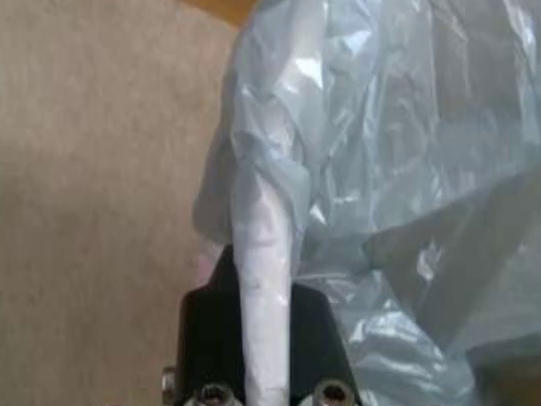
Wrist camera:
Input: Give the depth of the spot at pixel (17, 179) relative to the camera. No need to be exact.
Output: about 12 inches
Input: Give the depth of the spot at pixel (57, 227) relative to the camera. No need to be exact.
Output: about 12 inches
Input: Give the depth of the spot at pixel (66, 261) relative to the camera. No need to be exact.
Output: about 12 inches
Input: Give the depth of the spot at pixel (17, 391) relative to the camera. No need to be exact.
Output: about 11 inches
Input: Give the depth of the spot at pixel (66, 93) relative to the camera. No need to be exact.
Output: about 14 inches
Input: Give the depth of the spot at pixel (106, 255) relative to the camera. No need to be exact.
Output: about 13 inches
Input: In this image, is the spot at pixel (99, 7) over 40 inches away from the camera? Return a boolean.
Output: false
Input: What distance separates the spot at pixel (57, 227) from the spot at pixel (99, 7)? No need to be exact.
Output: about 6 inches
